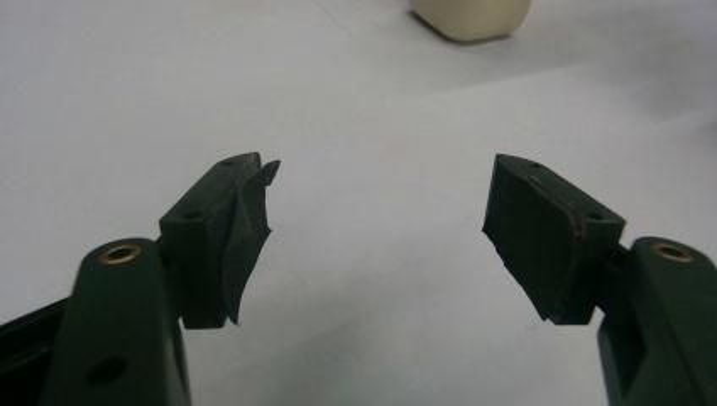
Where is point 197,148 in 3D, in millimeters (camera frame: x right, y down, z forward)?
(-82, -28, 185)

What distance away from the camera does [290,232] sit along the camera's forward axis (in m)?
0.158

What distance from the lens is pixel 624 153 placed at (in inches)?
8.84

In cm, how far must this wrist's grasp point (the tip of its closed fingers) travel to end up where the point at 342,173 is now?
7.9

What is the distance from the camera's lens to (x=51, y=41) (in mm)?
230

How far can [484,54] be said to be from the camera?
11.28 inches

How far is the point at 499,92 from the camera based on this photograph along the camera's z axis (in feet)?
0.830

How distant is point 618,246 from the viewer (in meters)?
0.076

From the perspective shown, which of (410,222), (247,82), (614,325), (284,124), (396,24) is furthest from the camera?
(396,24)

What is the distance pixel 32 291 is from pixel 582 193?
176 mm

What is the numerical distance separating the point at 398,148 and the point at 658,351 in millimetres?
158

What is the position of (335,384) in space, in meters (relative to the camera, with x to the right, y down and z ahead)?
(-0.008, 0.060, 0.121)

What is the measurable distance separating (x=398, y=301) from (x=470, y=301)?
0.030m

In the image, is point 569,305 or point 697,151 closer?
point 569,305

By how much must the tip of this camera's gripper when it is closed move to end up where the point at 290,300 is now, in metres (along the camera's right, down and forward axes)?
(-0.031, 0.041, 0.030)

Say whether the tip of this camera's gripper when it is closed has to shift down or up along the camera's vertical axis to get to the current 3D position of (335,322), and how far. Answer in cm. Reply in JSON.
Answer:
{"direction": "down", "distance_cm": 4.8}

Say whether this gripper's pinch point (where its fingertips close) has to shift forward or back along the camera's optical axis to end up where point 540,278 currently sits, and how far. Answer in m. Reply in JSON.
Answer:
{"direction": "back", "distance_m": 0.020}

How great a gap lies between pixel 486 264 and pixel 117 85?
222 millimetres

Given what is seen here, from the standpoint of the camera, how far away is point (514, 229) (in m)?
0.096

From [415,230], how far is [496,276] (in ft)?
0.129

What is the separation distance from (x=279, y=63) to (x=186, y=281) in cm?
20.2

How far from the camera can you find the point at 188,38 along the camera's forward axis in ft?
0.829

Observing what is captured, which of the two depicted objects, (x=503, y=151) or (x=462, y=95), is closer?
(x=503, y=151)

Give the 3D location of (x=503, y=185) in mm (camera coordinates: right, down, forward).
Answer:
(39, -5, 100)

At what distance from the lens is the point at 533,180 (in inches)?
3.58

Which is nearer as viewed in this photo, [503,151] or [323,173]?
[323,173]

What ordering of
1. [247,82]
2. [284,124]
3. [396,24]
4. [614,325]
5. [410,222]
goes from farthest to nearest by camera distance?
1. [396,24]
2. [247,82]
3. [284,124]
4. [410,222]
5. [614,325]
